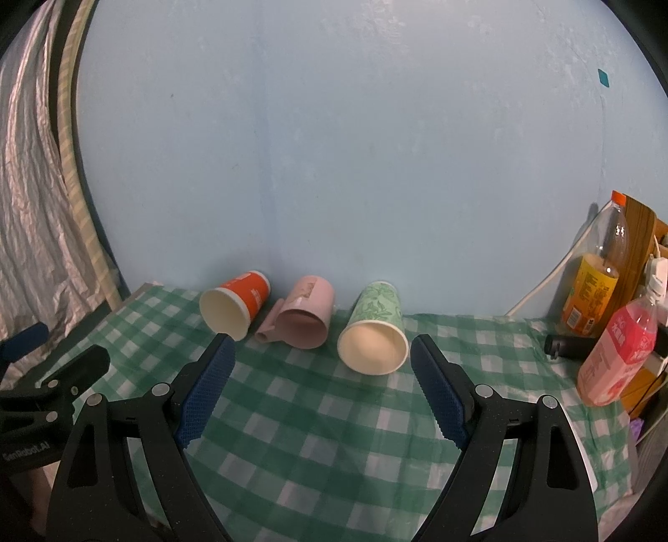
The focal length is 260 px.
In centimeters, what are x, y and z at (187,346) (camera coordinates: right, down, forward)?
(-21.5, 11.9, 35.4)

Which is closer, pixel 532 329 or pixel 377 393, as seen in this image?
pixel 377 393

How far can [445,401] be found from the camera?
0.07m

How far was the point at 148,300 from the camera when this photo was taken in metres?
0.46

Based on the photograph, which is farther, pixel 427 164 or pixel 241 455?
pixel 427 164

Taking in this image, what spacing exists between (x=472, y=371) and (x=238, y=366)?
323mm

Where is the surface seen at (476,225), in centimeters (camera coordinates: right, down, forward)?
(22.0, -6.6, 32.3)

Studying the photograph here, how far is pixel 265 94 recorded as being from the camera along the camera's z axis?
295 millimetres

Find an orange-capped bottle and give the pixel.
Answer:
[597, 284]

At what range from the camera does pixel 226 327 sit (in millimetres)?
365

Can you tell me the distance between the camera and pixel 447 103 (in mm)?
252

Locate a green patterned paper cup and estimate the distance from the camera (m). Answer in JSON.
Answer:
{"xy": [375, 331], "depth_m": 0.368}

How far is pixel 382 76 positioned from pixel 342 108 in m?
0.07

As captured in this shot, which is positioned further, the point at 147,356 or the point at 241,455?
the point at 147,356

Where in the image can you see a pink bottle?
(617, 358)

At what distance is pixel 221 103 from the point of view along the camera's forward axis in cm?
30.9

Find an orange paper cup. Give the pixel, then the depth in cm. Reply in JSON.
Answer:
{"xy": [234, 306], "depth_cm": 34.5}

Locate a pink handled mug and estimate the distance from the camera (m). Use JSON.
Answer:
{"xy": [304, 319], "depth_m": 0.380}

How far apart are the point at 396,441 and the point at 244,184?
0.40 metres

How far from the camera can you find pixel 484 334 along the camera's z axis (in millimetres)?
350

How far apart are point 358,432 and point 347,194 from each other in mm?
302

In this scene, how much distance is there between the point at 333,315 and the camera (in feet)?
1.39
